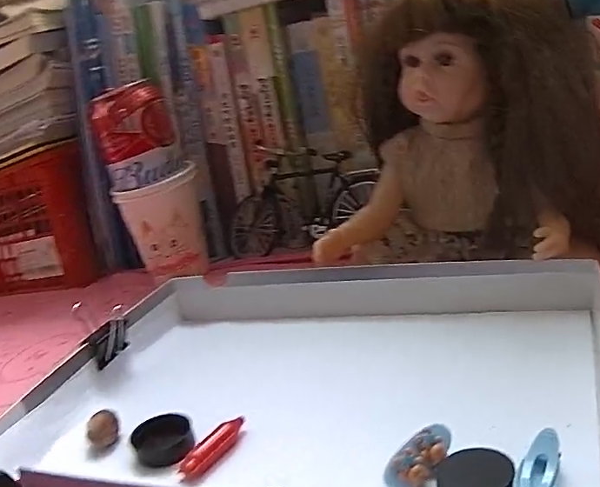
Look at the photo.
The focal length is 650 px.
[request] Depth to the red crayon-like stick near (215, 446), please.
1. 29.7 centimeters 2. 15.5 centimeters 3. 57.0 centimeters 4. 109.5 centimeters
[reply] 1.
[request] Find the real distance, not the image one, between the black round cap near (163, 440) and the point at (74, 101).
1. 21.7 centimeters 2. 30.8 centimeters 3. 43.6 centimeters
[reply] 3.
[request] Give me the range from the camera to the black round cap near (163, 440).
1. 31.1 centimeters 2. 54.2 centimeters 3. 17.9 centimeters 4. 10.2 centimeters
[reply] 1.
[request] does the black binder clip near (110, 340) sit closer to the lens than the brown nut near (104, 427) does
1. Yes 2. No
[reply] 2.
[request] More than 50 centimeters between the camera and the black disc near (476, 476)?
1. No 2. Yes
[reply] 1.
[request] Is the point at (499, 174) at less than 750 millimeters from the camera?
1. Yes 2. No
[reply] 1.
